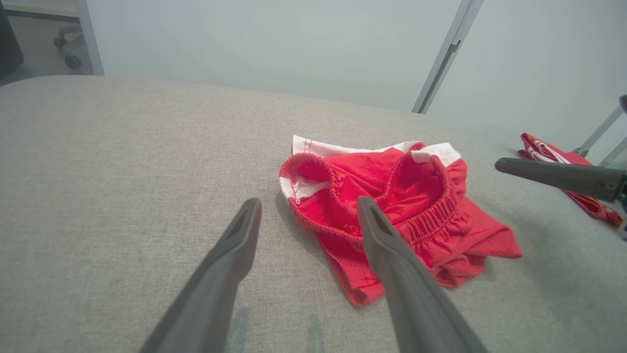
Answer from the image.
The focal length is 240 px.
distance camera the garment seen at (392, 211)
I need it in mm.
=> Approximately 204 mm.
Tell me which of the surface at (559, 43) and the surface at (259, 164) sits nearer to the lens.
=> The surface at (259, 164).
How far is the surface at (192, 88) from where the picture was taken in mm?
=> Approximately 375 mm.
I want to know how far the surface at (395, 34) is from the camera. I need it in mm.
=> Approximately 679 mm.
Which sits closer to the camera, the surface at (413, 298) or the surface at (243, 331), in this frame?
=> The surface at (413, 298).
